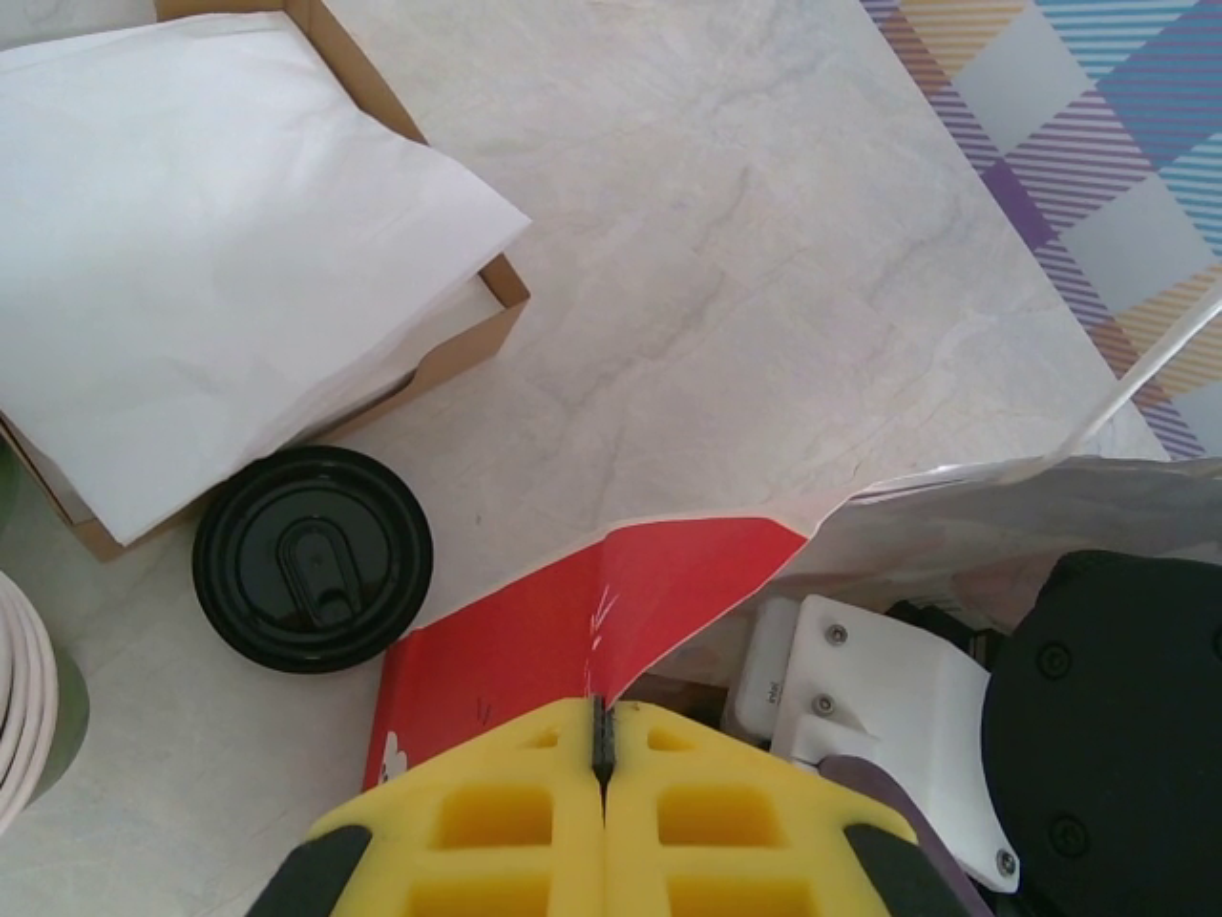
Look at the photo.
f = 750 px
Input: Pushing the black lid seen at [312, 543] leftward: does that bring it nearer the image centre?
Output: no
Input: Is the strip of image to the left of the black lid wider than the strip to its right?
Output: no
